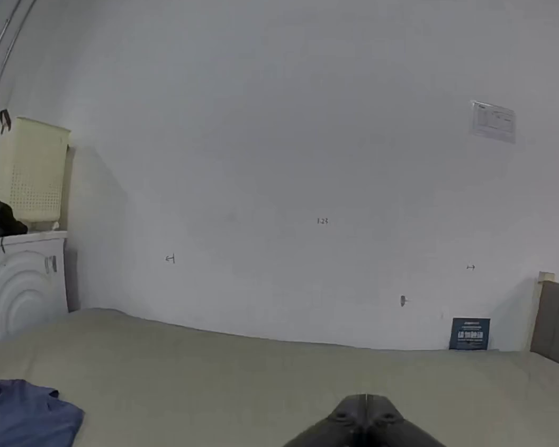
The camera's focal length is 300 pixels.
**Question:** From this vantage point, how far off is the spot at pixel x=276, y=240?
a) 46.6 in
b) 159.3 in
c) 86.2 in
**Answer:** a)

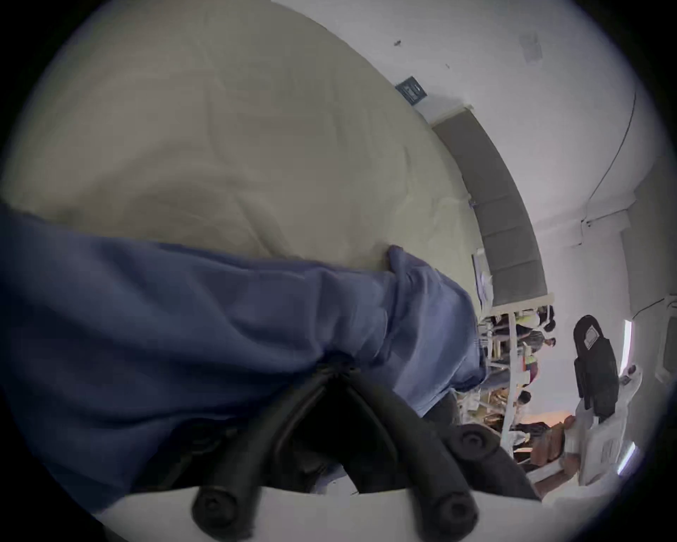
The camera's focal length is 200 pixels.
**Question:** From this vantage point, how far off is the spot at pixel x=418, y=105?
a) 20.3 in
b) 11.7 in
c) 35.2 in
**Answer:** c)

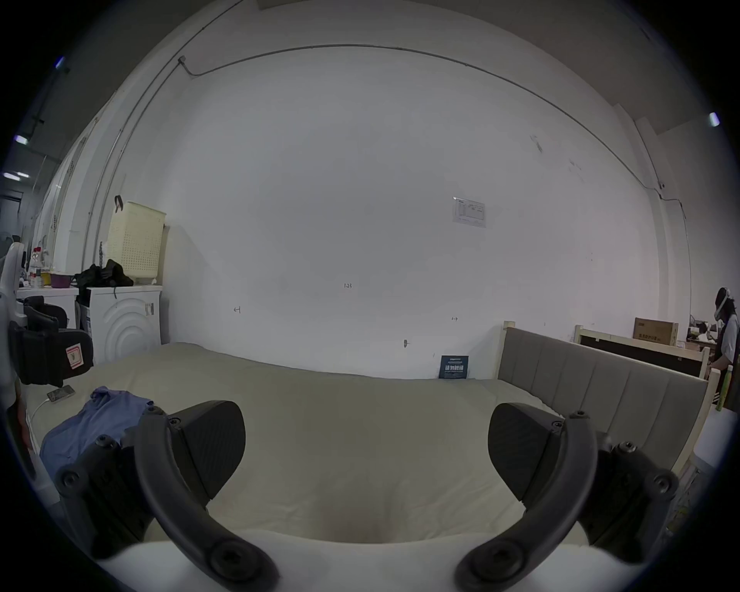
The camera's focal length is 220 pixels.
**Question:** From this vantage point, how far off is the spot at pixel x=467, y=315?
a) 22.1 in
b) 47.1 in
c) 213.9 in
d) 100.3 in
**Answer:** b)

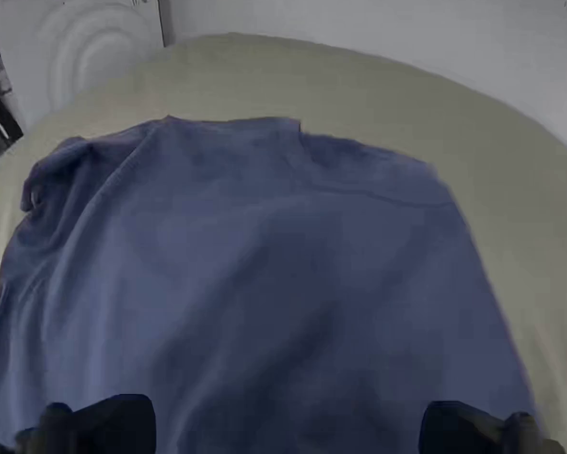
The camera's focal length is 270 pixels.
**Question:** From this vantage point, how far off is the spot at pixel x=146, y=99?
a) 13.3 in
b) 26.7 in
c) 6.6 in
**Answer:** a)

